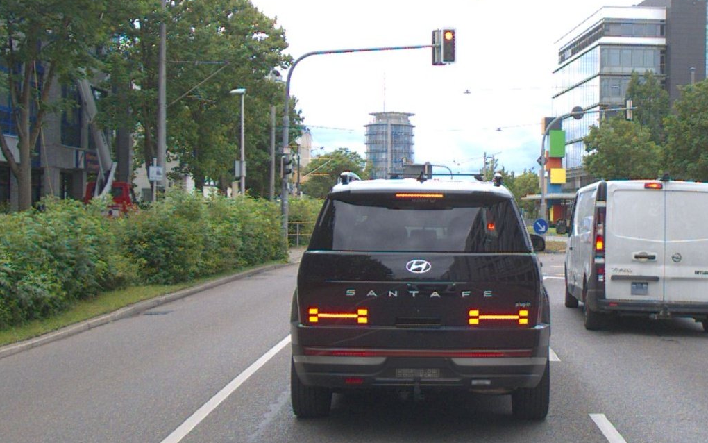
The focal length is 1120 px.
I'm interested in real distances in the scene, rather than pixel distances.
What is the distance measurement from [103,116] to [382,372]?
40.3 m

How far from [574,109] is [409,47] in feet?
69.1

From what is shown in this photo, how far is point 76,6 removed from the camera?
3197 centimetres

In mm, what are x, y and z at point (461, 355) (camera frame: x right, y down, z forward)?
(701, 842, 7324)

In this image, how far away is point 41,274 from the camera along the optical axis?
15.4 metres

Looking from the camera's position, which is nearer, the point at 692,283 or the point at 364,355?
the point at 364,355

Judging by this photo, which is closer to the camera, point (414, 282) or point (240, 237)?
point (414, 282)

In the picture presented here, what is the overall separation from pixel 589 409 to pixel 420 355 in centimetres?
204

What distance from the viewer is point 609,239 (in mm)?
14098

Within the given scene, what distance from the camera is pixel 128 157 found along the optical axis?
2319 inches

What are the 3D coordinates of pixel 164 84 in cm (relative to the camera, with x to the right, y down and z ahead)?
(-752, -523, 4575)

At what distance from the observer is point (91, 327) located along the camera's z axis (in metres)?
15.9

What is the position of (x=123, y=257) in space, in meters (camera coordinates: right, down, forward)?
(-4.15, 0.62, 20.88)

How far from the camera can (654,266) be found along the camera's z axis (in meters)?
14.0

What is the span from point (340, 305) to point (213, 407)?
207 centimetres

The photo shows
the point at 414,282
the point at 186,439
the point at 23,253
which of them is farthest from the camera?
the point at 23,253

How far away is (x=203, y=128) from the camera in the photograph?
173 feet

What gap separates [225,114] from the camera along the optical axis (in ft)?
179

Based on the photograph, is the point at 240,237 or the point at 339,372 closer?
the point at 339,372

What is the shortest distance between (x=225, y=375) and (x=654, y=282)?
594cm

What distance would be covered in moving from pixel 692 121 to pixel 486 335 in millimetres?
64853

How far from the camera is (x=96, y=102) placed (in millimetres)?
48234

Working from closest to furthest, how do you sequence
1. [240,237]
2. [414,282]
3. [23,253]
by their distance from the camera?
[414,282] < [23,253] < [240,237]
